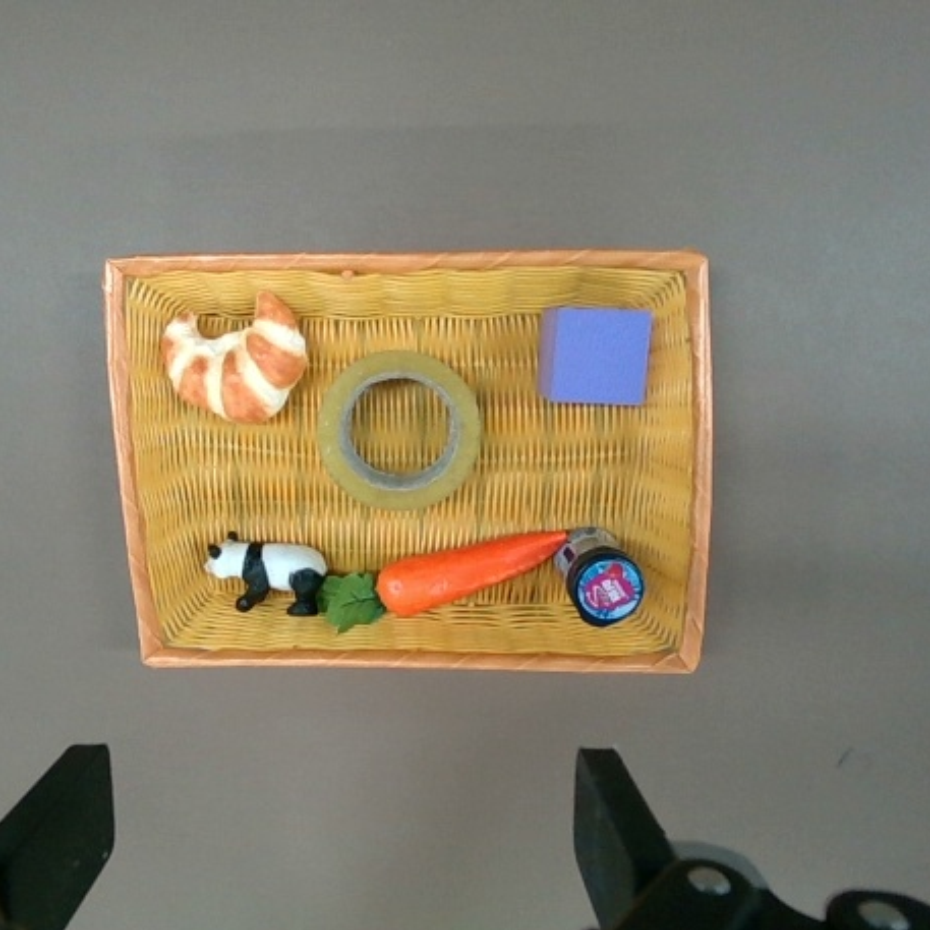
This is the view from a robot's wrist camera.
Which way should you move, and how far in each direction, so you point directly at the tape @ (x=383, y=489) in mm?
Right: 3 mm, up: 33 mm
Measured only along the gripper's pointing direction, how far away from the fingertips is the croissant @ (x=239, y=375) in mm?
387 mm
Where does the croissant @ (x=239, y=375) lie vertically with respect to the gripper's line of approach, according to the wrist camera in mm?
Up: 112 mm
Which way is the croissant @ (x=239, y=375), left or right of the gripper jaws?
Left
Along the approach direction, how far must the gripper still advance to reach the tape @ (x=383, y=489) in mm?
394 mm
